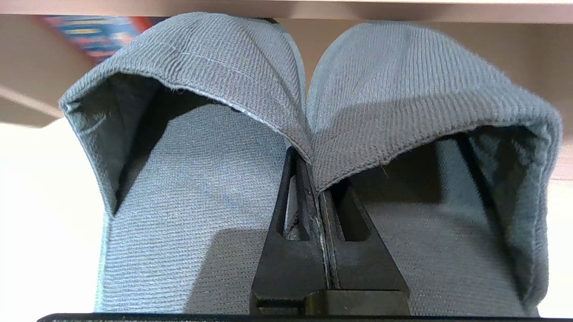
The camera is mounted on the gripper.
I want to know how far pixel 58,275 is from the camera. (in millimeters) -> 566mm from the camera.
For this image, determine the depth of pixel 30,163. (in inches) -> It's about 23.7in away.
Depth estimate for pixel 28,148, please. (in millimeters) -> Depth: 607mm.
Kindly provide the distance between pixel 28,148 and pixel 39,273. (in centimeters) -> roughly 25.9cm
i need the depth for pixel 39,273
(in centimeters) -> Approximately 56.7cm.
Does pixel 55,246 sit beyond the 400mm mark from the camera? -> Yep.
